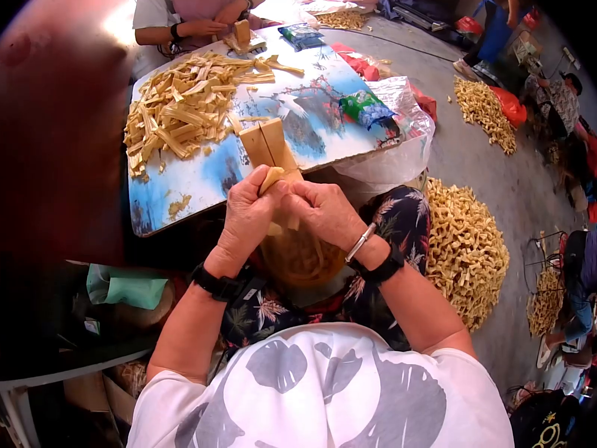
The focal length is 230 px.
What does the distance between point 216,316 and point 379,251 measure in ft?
0.758

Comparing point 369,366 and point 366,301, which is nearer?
point 369,366

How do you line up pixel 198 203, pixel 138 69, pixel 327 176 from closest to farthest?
1. pixel 198 203
2. pixel 327 176
3. pixel 138 69

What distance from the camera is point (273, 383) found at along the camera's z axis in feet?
0.653

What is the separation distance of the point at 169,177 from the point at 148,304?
1.553ft

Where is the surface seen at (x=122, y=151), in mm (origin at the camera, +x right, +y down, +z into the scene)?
(-405, -183, 403)

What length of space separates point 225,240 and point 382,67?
1.163 metres

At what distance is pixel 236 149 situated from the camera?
416mm

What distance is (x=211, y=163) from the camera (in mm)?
409

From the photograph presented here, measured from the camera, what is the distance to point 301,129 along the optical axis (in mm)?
430

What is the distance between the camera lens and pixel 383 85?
562mm

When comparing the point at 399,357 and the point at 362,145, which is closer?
the point at 399,357

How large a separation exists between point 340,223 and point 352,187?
42.3 centimetres

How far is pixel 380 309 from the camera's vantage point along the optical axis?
0.398 m

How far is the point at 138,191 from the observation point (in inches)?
15.77

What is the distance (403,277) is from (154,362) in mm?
360

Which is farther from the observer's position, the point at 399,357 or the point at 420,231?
the point at 420,231

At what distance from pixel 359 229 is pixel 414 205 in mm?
195

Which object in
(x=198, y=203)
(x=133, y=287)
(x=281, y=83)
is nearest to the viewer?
(x=198, y=203)

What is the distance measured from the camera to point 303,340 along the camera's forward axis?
0.933 feet

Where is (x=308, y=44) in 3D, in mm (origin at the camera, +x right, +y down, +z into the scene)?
(41, -513, 505)

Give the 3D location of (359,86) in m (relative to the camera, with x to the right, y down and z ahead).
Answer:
(0.151, -0.330, 0.466)

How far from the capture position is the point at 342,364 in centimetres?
24.2
